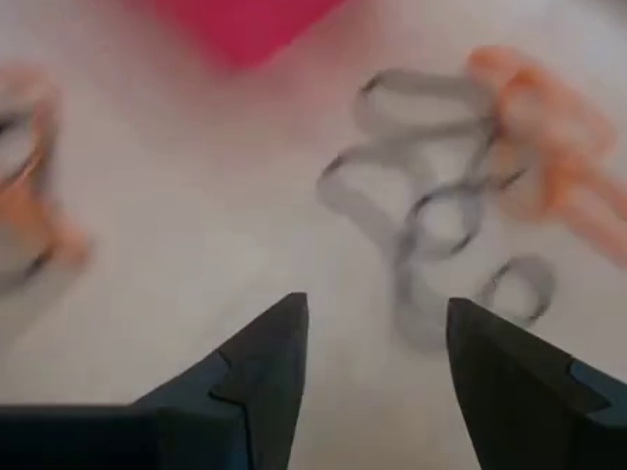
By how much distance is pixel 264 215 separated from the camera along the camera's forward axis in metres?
0.20

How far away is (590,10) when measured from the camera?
0.788ft

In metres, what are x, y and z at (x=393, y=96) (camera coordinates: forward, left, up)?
(0.220, -0.039, 0.067)

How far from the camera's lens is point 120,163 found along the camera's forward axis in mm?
207

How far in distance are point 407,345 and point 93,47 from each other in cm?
20.5

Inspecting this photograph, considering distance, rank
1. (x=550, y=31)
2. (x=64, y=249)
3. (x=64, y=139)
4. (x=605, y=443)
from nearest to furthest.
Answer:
1. (x=605, y=443)
2. (x=64, y=249)
3. (x=64, y=139)
4. (x=550, y=31)

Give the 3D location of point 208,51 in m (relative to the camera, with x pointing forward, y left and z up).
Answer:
(0.229, 0.052, 0.091)

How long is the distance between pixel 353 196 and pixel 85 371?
12.6 cm

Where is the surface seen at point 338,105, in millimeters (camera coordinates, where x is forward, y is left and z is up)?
(218, -12, 62)

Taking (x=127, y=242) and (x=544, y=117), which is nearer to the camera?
(x=127, y=242)

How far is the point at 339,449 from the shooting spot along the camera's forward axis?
0.17 m

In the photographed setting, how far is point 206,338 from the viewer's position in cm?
18.0

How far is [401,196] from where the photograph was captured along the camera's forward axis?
0.20 meters

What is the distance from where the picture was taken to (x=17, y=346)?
17.9cm

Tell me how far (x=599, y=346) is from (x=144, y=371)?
0.18 m

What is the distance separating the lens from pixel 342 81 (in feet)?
0.73

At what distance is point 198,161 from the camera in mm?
208

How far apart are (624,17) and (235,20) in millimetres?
209

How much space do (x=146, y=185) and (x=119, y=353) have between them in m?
0.07

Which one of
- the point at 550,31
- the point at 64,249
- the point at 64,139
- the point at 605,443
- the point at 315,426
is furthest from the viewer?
the point at 550,31

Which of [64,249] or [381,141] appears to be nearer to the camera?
[64,249]

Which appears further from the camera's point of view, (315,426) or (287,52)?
(287,52)

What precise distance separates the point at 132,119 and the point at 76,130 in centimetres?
2.5
